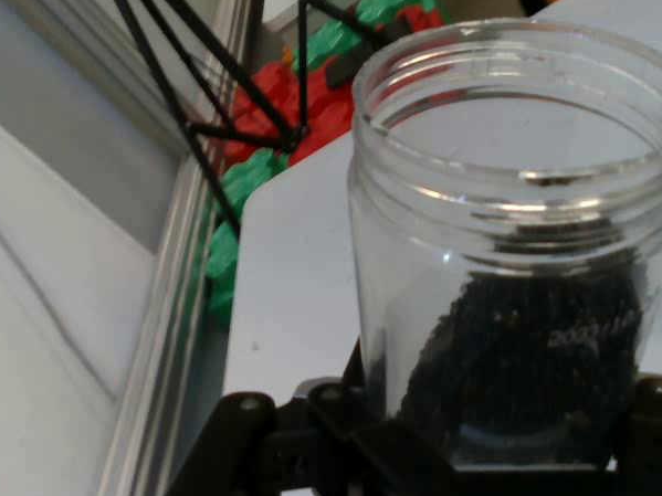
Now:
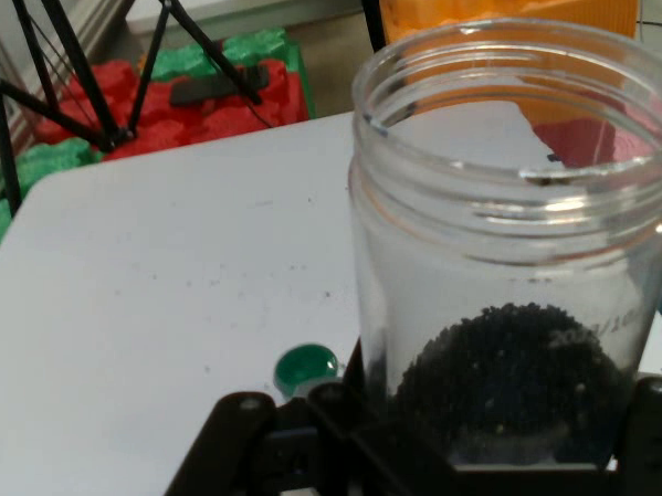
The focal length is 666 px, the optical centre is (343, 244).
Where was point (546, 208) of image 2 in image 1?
moved
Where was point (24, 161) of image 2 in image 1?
[226, 184]
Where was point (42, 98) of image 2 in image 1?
[219, 123]
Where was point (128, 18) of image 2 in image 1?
[265, 19]
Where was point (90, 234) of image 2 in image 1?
[306, 233]
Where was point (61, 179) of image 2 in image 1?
[262, 192]
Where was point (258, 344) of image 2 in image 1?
hidden
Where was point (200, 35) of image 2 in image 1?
[338, 15]
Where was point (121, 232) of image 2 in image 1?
[331, 223]
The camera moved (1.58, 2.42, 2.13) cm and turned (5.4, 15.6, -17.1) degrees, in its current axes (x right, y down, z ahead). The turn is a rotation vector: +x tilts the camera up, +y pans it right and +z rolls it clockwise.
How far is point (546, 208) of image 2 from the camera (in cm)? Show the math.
In image 1: it moved, so can't triangulate
Depth by eye ≈ 10.4 cm
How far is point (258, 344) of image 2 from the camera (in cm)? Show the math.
In image 1: hidden, so can't triangulate
Depth by eye ≈ 52.7 cm
